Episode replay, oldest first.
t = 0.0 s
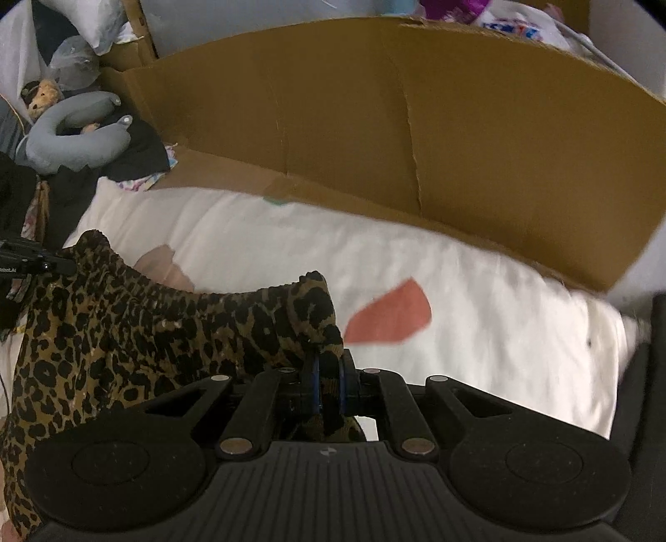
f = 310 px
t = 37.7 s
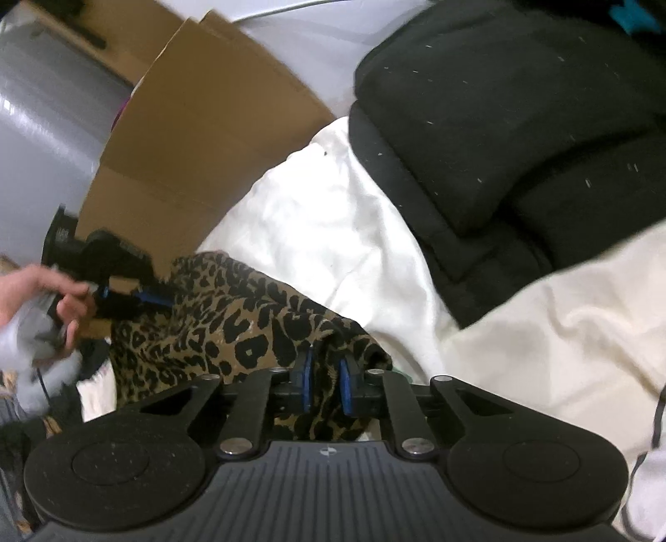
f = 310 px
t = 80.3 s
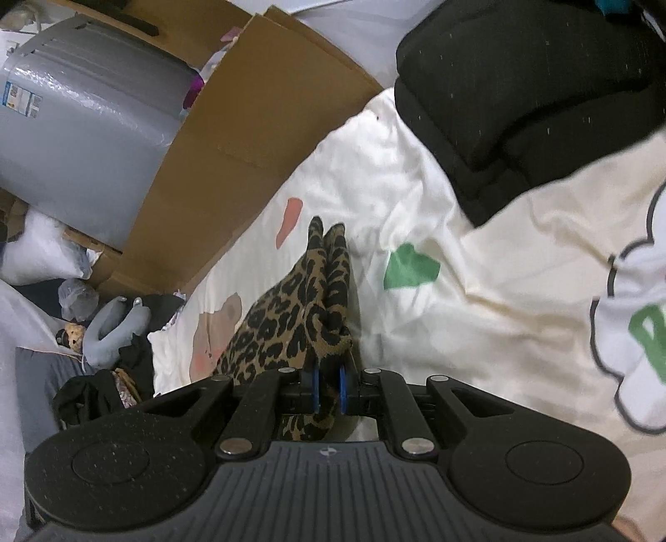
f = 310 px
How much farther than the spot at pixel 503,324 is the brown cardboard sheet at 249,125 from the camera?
26.8 cm
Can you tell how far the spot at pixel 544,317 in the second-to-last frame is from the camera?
11.2 cm
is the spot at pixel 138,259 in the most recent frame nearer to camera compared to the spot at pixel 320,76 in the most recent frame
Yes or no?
no
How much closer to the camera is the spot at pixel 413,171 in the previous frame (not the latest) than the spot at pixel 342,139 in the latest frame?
19.3 cm
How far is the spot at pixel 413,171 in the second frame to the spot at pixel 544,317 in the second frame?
11.2 cm
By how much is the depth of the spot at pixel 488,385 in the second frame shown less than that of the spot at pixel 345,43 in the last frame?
20.6 cm
